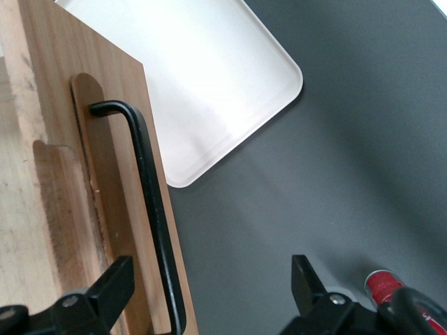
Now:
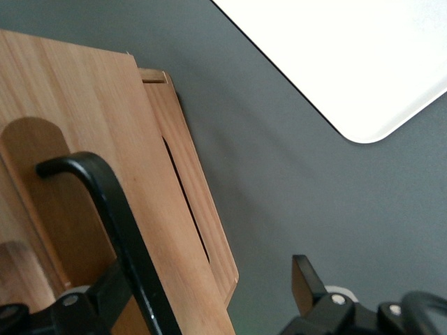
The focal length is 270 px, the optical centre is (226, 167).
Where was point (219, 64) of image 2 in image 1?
hidden
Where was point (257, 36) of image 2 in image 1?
hidden
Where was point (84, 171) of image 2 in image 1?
moved
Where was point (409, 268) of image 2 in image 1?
[210, 285]
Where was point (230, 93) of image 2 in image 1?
hidden
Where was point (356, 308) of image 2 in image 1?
on the gripper
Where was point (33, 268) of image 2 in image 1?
moved
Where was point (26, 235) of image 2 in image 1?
moved
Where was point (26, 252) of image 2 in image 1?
moved
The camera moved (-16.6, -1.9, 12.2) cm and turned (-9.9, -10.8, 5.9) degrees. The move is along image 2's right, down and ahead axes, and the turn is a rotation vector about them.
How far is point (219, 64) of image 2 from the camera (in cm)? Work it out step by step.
In image 1: hidden, so can't triangulate
Estimated depth ~ 36.6 cm
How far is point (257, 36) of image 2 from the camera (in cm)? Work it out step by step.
In image 1: hidden, so can't triangulate
Estimated depth ~ 33.8 cm
